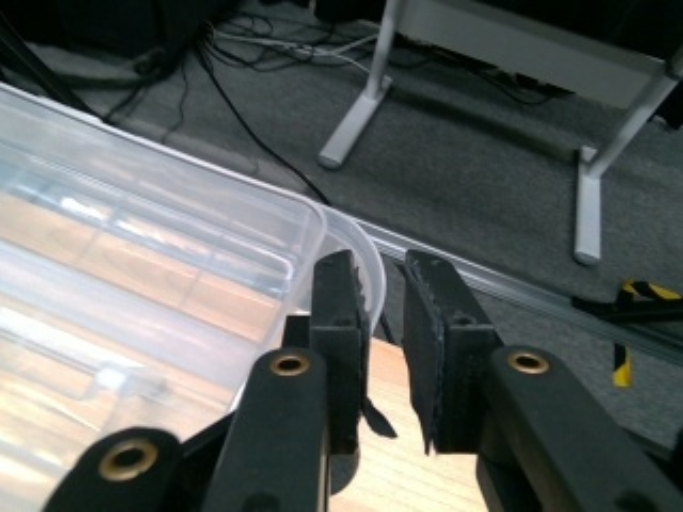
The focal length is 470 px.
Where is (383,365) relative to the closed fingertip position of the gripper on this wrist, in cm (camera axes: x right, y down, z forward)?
(1.9, 6.7, 19.8)

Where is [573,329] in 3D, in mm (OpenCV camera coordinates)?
(583, 185, 1165)

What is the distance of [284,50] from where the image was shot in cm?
163.4

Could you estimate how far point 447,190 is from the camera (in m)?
1.374

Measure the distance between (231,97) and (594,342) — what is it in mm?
1244

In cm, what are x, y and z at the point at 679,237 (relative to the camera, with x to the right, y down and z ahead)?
(103.7, -5.6, 141.5)

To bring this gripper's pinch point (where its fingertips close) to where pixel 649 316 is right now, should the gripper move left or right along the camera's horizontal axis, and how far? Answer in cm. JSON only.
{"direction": "right", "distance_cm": 71.8}

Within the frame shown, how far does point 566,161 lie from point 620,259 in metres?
0.390

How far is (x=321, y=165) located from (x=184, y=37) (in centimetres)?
60.6

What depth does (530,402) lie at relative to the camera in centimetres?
6.0

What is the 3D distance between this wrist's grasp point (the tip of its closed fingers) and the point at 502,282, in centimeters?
116.9

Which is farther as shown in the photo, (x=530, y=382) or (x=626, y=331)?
(x=626, y=331)

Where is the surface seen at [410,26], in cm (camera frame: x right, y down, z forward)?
(20.2, -66.8, 134.5)

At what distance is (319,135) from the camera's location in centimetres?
141.0

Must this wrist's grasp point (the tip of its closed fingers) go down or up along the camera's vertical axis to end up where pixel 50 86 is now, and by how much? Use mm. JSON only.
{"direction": "up", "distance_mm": 451}

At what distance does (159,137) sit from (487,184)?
974 mm

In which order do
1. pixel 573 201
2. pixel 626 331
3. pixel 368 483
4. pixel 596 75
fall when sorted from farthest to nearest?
pixel 573 201, pixel 596 75, pixel 626 331, pixel 368 483

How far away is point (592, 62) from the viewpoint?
1.255 metres

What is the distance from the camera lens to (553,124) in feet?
5.390

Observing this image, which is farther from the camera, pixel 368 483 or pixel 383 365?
pixel 383 365

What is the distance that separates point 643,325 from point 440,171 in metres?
0.684

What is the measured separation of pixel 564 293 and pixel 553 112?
800 mm

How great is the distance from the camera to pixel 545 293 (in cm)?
120.6

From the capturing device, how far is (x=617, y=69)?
124.2cm

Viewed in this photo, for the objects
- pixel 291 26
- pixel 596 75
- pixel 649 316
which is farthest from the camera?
pixel 291 26

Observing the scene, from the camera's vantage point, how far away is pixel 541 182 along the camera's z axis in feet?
4.785
